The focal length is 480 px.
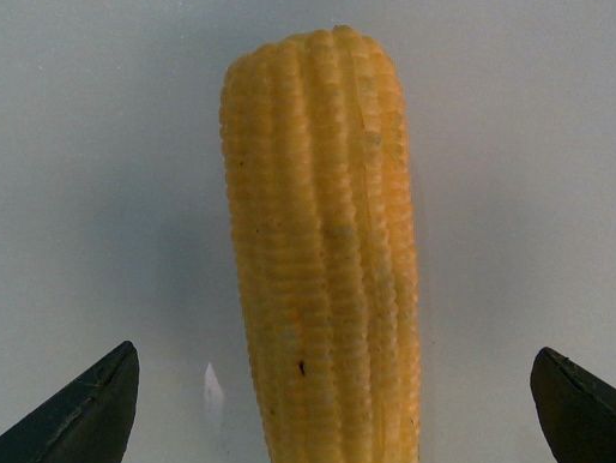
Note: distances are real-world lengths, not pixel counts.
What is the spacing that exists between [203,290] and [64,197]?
57 mm

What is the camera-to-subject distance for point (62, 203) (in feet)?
0.524

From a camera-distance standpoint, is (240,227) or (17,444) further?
(240,227)

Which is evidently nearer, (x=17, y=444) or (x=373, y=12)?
(x=17, y=444)

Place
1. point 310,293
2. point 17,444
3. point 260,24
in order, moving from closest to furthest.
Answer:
1. point 17,444
2. point 310,293
3. point 260,24

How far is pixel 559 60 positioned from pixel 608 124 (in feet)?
0.088

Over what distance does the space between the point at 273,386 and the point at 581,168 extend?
12.4 centimetres

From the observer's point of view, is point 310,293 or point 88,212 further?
point 88,212

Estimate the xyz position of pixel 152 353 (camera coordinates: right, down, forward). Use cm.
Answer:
(-5.4, 4.2, 16.2)

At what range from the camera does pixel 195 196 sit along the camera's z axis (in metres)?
0.159

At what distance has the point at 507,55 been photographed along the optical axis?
6.28 inches

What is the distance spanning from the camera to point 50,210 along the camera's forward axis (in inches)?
6.29

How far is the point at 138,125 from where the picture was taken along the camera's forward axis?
15.9cm

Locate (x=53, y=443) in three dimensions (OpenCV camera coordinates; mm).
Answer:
(-38, 32, 68)

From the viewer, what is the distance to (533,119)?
0.160 meters

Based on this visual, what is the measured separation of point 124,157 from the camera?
0.159m

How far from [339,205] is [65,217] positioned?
103mm

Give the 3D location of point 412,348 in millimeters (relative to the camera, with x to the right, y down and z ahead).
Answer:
(27, 30, 121)

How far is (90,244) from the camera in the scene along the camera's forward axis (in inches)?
6.31

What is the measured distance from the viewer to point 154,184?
0.159 metres

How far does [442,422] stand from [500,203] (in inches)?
3.05

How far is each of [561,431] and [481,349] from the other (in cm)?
7.2

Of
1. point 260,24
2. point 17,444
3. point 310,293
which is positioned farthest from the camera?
point 260,24
